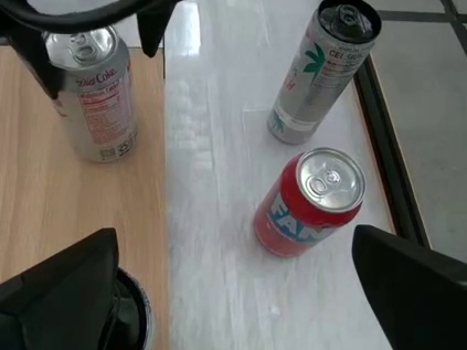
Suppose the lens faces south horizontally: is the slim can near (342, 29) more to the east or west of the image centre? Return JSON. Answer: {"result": "west"}
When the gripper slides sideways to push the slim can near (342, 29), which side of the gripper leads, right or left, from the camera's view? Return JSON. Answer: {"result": "right"}
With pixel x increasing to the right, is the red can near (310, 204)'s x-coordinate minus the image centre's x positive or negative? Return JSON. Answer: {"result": "positive"}
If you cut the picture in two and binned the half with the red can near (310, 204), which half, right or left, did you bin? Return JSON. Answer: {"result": "right"}
